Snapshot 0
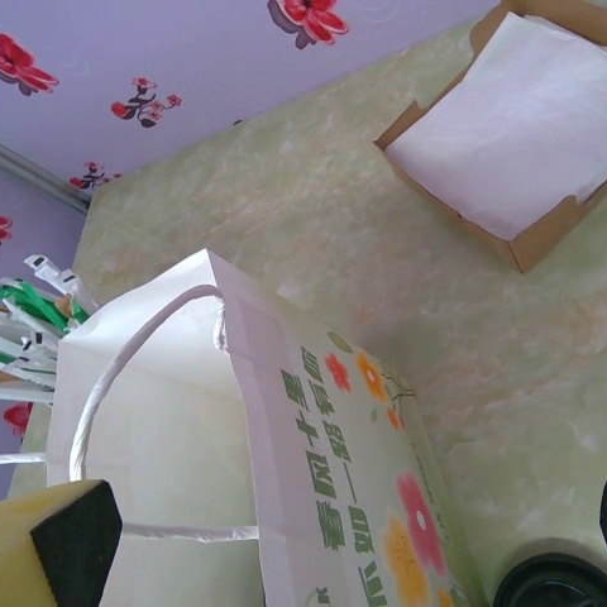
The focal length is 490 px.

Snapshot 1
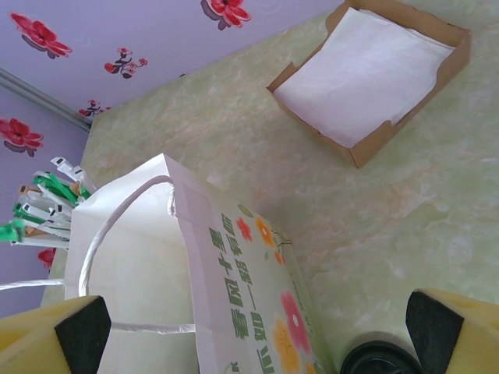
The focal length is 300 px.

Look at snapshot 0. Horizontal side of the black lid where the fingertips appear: left
